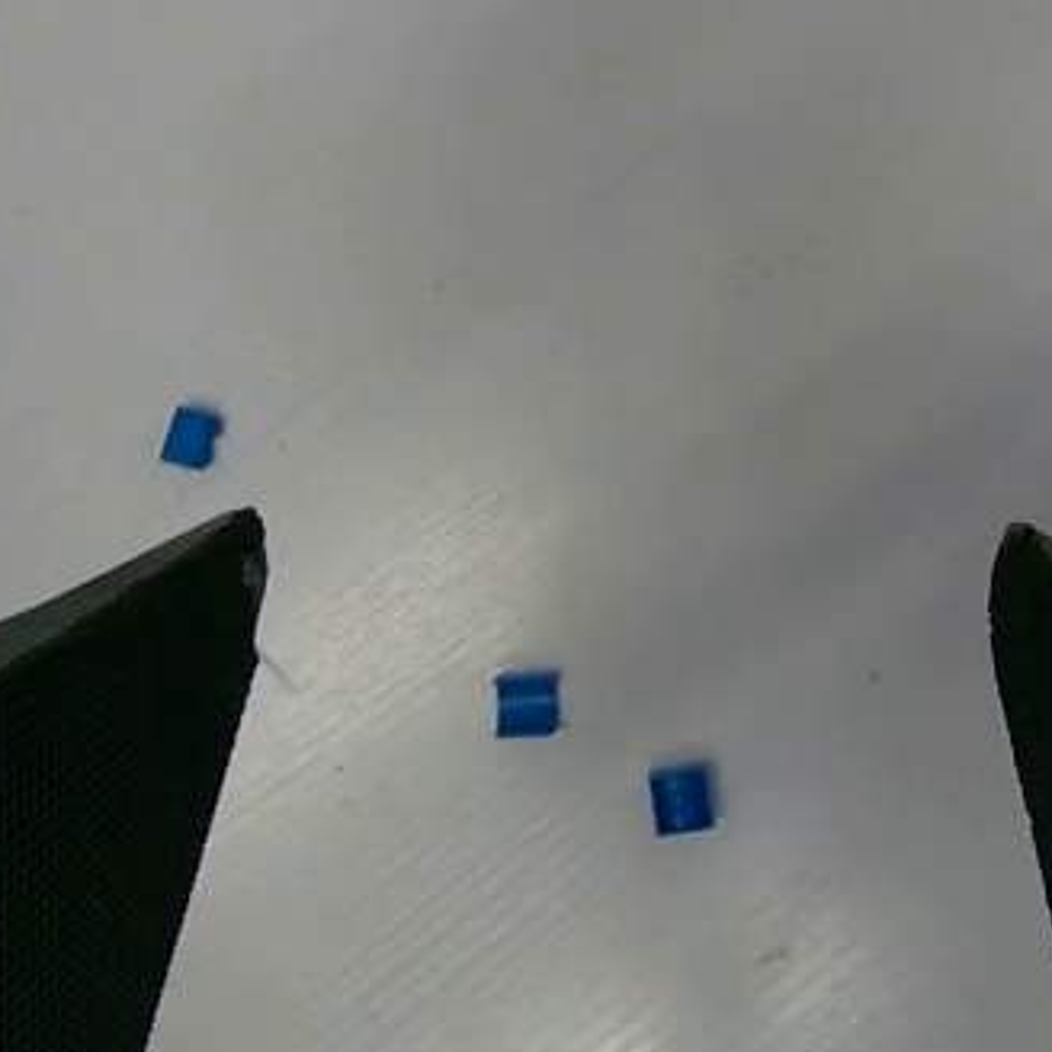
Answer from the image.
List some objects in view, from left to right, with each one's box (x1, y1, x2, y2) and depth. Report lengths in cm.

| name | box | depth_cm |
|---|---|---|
| small blue cube | [160, 404, 225, 471] | 33.8 |
| small blue cube | [494, 670, 561, 738] | 33.1 |
| small blue cube | [648, 760, 718, 837] | 32.6 |

